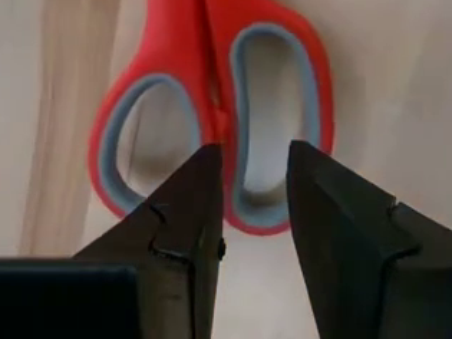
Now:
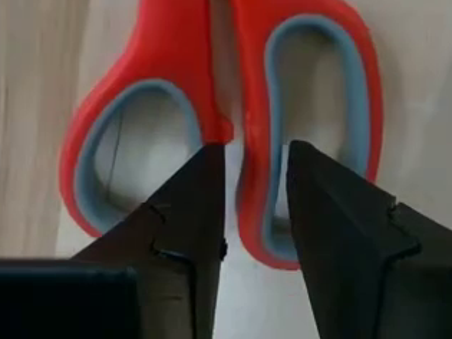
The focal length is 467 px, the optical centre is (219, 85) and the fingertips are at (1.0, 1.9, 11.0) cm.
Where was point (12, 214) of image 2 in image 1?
[51, 194]
